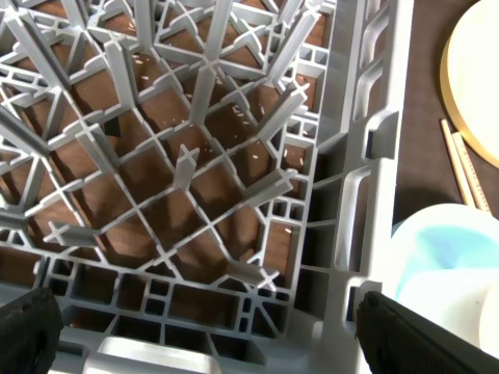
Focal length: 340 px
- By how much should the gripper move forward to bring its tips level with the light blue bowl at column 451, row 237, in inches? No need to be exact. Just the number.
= 5
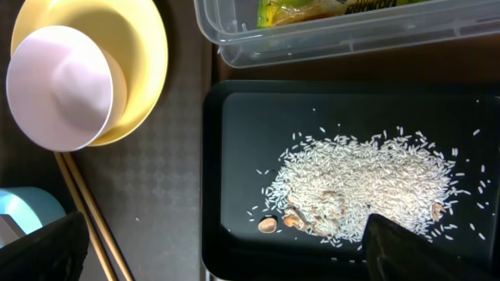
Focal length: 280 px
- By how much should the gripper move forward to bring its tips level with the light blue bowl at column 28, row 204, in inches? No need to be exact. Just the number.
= 6
